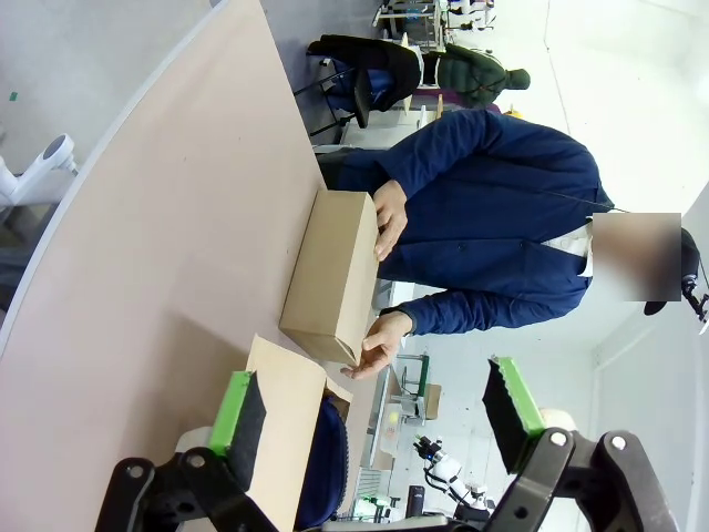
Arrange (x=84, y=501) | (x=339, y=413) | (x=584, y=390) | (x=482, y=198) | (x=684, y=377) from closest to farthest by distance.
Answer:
(x=84, y=501) → (x=339, y=413) → (x=482, y=198) → (x=684, y=377) → (x=584, y=390)

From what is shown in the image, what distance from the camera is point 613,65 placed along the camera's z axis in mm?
2787

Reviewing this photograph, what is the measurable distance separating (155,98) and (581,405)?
13.552 ft

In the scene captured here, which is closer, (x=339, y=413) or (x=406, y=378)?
(x=339, y=413)

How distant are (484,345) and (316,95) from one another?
112.10 inches

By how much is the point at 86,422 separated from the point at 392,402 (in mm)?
2244

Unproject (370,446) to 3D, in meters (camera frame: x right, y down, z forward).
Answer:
(0.090, 0.959, 2.074)

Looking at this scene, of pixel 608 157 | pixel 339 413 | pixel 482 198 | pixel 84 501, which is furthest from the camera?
pixel 608 157

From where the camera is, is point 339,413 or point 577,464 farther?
point 339,413

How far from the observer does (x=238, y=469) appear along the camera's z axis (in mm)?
98

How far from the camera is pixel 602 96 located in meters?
2.845

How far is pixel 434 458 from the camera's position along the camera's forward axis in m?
2.160

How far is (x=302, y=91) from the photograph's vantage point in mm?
2090

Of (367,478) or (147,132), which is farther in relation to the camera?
(367,478)

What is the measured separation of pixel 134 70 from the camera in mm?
976

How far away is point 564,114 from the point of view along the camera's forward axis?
2998 millimetres

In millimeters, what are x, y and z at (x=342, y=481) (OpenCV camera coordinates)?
(-18, 324, 564)

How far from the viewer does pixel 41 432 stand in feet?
0.649

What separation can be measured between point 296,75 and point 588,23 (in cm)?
276.5

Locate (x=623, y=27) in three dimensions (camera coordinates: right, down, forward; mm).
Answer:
(2427, -2208, 2545)

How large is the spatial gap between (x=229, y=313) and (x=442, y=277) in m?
0.587

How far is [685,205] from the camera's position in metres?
2.563

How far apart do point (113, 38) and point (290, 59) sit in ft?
4.045
